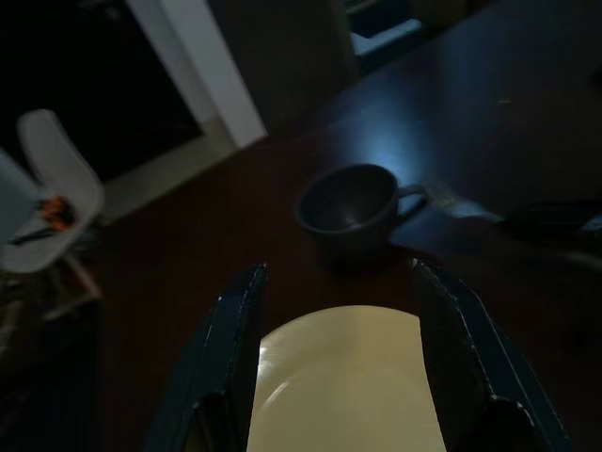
For this photo, is the grey cup at (350, 203) or pixel (357, 160) closer to the camera?
A. pixel (357, 160) B. the grey cup at (350, 203)
B.
For this photo, is pixel (389, 395) or pixel (475, 270) closer to the camera?
A. pixel (475, 270) B. pixel (389, 395)
B.
For this photo, is pixel (431, 158) or pixel (174, 408) closer to the camera?
A. pixel (431, 158) B. pixel (174, 408)
B.
For this photo, is pixel (446, 183) or pixel (556, 436) closer to the camera?
A. pixel (446, 183) B. pixel (556, 436)
B.
How much distance lies between pixel (389, 395) and the grey cup at (350, 203), point to point?
A. 50 millimetres B. 93 millimetres C. 176 millimetres D. 331 millimetres
C.
How far are pixel (446, 183) and pixel (556, 436) from each other?
A. 361 millimetres B. 775 millimetres
A.
What's the as-the-crow-flies distance from pixel (357, 160) to pixel (431, 158)?
A. 90 millimetres B. 48 millimetres
A.
If I drew a straight line from pixel (475, 270) to pixel (174, 408), how long would it be?
A. 978 millimetres B. 298 millimetres C. 1773 millimetres D. 540 millimetres
B.
